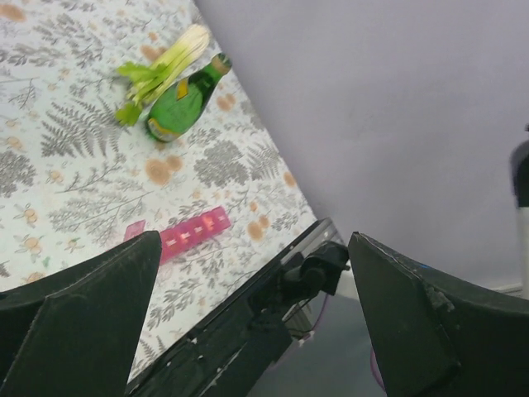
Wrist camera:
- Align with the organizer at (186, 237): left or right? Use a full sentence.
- To center on the organizer at (186, 237), the arm must translate left.
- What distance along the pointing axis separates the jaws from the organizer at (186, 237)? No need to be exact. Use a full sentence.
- The remaining forward travel before the fingers are even with the organizer at (186, 237) is 19 centimetres.
